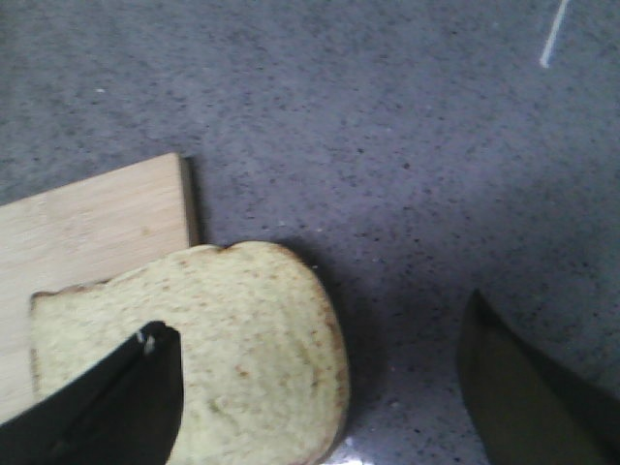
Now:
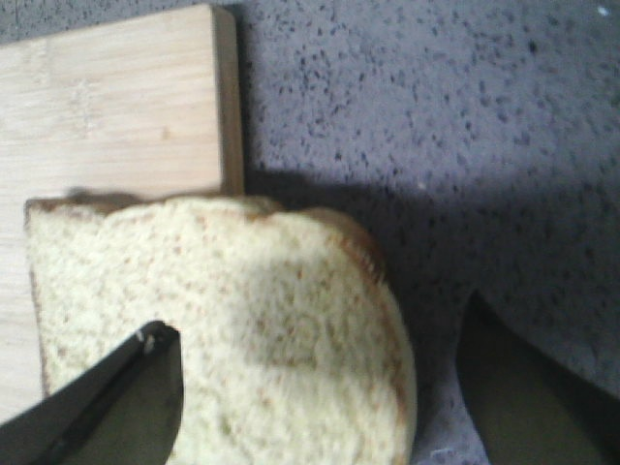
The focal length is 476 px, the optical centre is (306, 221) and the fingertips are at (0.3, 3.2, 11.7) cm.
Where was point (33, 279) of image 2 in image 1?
[34, 354]
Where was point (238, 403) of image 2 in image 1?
[222, 383]
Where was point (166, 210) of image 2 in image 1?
[156, 263]
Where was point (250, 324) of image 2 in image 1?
[225, 320]
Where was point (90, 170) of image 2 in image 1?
[81, 271]
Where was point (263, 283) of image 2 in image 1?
[231, 289]
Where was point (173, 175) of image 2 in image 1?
[152, 256]
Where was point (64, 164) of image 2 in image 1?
[56, 273]
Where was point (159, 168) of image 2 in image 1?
[140, 253]
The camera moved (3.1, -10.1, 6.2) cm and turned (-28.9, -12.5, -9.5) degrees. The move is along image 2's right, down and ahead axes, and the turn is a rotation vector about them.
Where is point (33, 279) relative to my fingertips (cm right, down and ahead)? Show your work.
Match in image 1: (34, 354)
Lens distortion: small
Corrected for the turn = (34, 354) rotated by (28.9, 12.5, 9.5) degrees = (160, 73)
Disparity in y = 73 - 279 = -206 px
Pixels from centre = 73 - 221 = -148 px
Depth = (focal length × move down - pixels from centre × move ahead) / disparity = (476 × (-10.1) - (-148) × 6.2) / (-206) = (-4807.6 - (-917.6)) / (-206) = -3890 / (-206) = 18.9 cm
Right of the camera = (x - centre x) × depth / focal length = (33 - 306) × 18.9 / 476 = -10.8 cm
Down from the camera = (y - centre y) × depth / focal length = (279 - 221) × 18.9 / 476 = 2.3 cm
Offset = (right, down, depth) - fingertips = (-10.8, 2.3, 18.9) - (0.3, 3.2, 11.7) = (-11.1, -0.9, 7.2) cm
Between the fingers? no
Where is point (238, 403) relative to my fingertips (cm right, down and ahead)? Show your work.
Match in image 1: (222, 383)
Lens distortion: small
Corrected for the turn = (222, 383) rotated by (28.9, 12.5, 9.5) degrees = (325, 129)
Disparity in y = 129 - 403 = -274 px
Pixels from centre = 129 - 221 = -92 px
Depth = (focal length × move down - pixels from centre × move ahead) / disparity = (476 × (-10.1) - (-92) × 6.2) / (-274) = (-4807.6 - (-570.4)) / (-274) = -4237.2 / (-274) = 15.5 cm
Right of the camera = (x - centre x) × depth / focal length = (238 - 306) × 15.5 / 476 = -2.2 cm
Down from the camera = (y - centre y) × depth / focal length = (403 - 221) × 15.5 / 476 = 5.9 cm
Offset = (right, down, depth) - fingertips = (-2.2, 5.9, 15.5) - (0.3, 3.2, 11.7) = (-2.5, 2.7, 3.8) cm
Between the fingers? no
